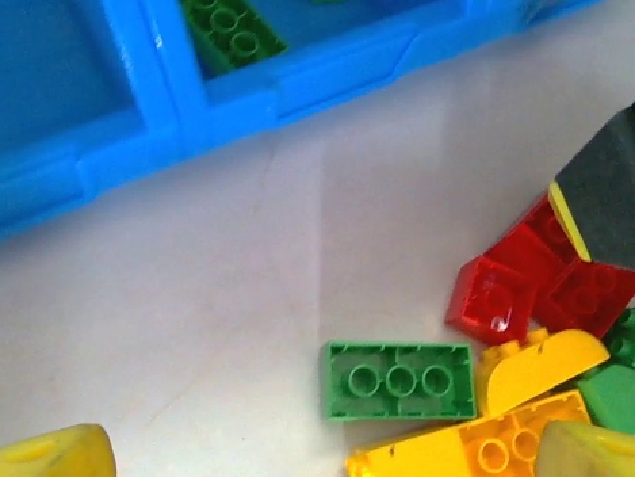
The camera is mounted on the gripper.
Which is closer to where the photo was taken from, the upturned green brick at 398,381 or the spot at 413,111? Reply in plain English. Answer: The closer one is the upturned green brick at 398,381.
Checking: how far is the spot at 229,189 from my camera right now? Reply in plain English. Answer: 25.9 cm.
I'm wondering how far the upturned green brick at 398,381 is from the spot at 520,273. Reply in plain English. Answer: Estimated: 7.7 cm.
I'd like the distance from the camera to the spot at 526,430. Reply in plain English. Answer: About 22.5 cm.
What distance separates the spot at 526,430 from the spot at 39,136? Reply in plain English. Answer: About 25.6 cm apart.
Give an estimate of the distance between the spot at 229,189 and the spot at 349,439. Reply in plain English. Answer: Just about 12.9 cm.
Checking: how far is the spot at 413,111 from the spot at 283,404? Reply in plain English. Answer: I'd say 16.9 cm.
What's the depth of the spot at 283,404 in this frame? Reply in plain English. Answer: The depth is 23.1 cm.
